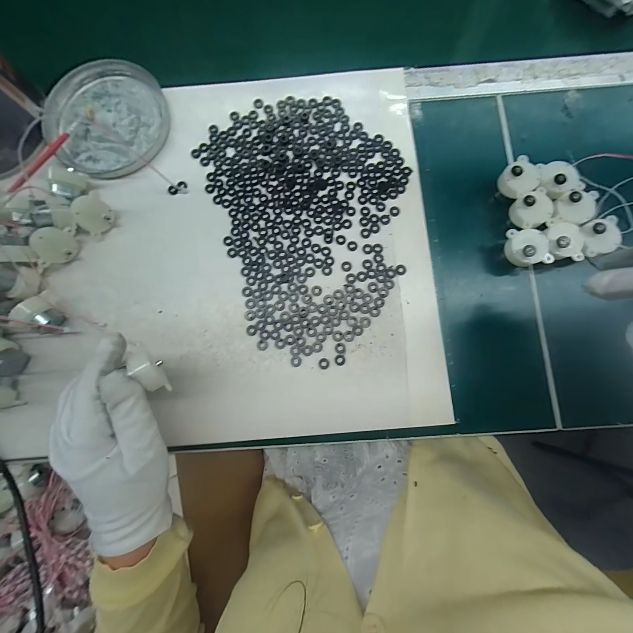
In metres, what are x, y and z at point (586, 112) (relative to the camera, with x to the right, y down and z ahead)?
(0.286, -0.216, 0.288)

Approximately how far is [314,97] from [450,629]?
0.437 meters

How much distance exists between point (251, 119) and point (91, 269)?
0.758ft

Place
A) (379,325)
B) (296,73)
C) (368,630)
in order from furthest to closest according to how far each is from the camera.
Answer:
(296,73) → (379,325) → (368,630)

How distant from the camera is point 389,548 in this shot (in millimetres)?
182

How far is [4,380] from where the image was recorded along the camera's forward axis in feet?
0.820

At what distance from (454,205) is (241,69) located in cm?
73.9

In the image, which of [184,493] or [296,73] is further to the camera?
[296,73]

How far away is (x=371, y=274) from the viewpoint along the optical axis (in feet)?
0.893

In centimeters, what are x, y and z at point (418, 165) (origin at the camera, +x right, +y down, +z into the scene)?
(10.8, -15.9, 28.6)

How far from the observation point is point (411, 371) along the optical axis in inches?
10.19

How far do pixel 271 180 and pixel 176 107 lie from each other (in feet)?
0.457

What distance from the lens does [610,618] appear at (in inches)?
5.47

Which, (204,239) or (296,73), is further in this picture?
(296,73)

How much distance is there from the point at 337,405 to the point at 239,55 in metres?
0.870

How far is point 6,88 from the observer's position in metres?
0.260

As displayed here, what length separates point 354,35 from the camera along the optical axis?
0.745 metres

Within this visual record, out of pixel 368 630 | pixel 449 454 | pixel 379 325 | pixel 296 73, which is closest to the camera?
pixel 368 630

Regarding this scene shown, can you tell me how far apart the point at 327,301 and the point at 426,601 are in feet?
0.710

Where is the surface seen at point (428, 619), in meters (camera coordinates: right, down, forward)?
(0.060, 0.164, 0.147)

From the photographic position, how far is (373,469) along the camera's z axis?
0.263m

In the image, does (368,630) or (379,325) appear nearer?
(368,630)

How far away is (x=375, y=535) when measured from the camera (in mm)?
198
